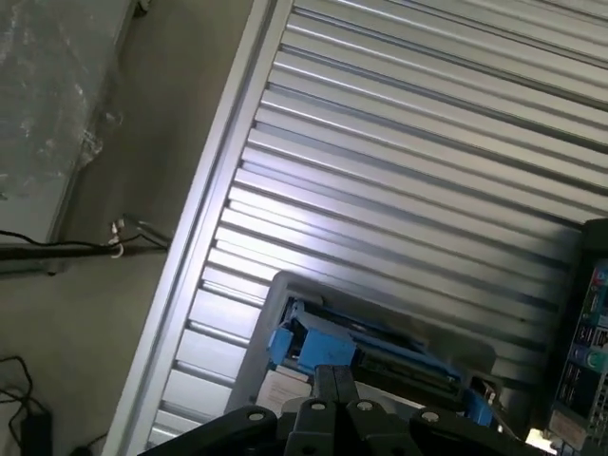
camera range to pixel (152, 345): 0.347 metres
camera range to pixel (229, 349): 0.346 metres
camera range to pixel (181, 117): 1.218 metres
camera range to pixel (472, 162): 0.351 metres
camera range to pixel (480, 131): 0.353 metres
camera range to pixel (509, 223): 0.348 metres
